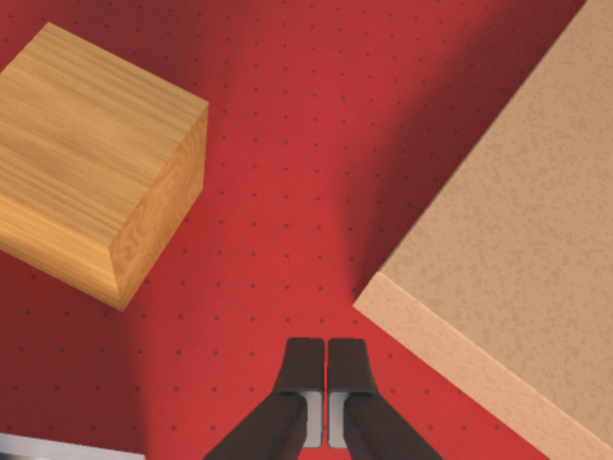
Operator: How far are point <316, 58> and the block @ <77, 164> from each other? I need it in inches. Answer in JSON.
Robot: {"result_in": 6.0}
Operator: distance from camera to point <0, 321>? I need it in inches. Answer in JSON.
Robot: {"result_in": 9.8}
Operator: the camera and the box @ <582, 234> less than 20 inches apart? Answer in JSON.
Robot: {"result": true}
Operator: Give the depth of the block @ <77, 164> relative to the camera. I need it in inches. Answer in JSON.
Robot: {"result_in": 8.4}
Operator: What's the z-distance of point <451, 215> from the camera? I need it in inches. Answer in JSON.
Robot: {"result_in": 10.1}
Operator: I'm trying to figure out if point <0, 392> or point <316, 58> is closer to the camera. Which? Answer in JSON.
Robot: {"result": "point <0, 392>"}
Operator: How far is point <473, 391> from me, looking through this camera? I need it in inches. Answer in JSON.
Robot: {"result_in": 10.3}
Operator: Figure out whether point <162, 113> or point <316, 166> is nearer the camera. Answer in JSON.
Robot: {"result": "point <162, 113>"}
